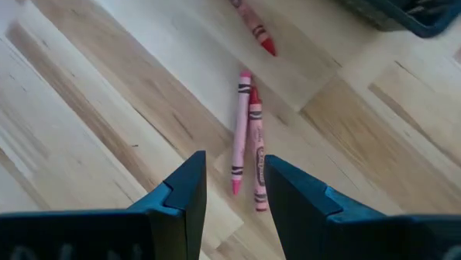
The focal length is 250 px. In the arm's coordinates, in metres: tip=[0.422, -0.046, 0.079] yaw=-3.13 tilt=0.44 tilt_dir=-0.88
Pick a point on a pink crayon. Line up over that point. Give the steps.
Pink crayon: at (245, 81)
Going straight down, the gripper lands at: (263, 143)
Offset right in the image ≈ -0.012 m
Offset up in the image ≈ 0.046 m
Image right, in the arm's axes = (cos(yaw), sin(yaw)) = (cos(-3.13), sin(-3.13)) = (-1.000, -0.012)
Image up, in the arm's axes = (-sin(yaw), cos(yaw)) = (0.012, -1.000)
Move = offset right × image right + offset up × image up = -0.012 × (-1.000, -0.012) + 0.046 × (0.012, -1.000) = (0.013, -0.046) m
Target = tip + move = (0.422, -0.046) + (0.013, -0.046) = (0.435, -0.092) m
Distance to move = √(0.013² + (-0.046)²) = 0.048 m
Lined up before moving (within 0.02 m)? 0.048 ≥ 0.02, so no
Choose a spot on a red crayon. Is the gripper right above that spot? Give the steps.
Red crayon: at (252, 19)
Going straight down, the gripper lands at: (263, 143)
Offset right in the image ≈ -0.008 m
Offset up in the image ≈ 0.091 m
Image right, in the arm's axes = (cos(yaw), sin(yaw)) = (cos(-3.13), sin(-3.13)) = (-1.000, -0.012)
Image up, in the arm's axes = (-sin(yaw), cos(yaw)) = (0.012, -1.000)
Move = offset right × image right + offset up × image up = -0.008 × (-1.000, -0.012) + 0.091 × (0.012, -1.000) = (0.009, -0.091) m
Target = tip + move = (0.422, -0.046) + (0.009, -0.091) = (0.431, -0.137) m
Distance to move = √(0.009² + (-0.091)²) = 0.091 m
Lined up (within 0.02 m)? 0.091 ≥ 0.02, so no
